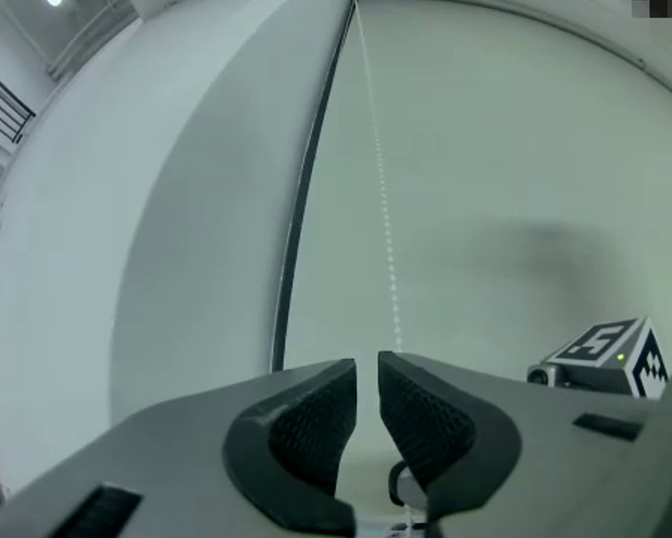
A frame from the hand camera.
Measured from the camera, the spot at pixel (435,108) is 334 millimetres away.
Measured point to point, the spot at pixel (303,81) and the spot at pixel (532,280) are 512 millimetres apart.
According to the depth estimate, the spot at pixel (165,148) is 140 millimetres from the camera.
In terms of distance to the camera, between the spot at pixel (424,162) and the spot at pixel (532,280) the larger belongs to the spot at pixel (424,162).
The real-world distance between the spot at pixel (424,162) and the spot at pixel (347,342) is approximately 292 millimetres.
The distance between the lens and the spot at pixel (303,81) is 344 millimetres.
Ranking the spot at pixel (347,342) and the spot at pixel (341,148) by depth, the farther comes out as the spot at pixel (341,148).
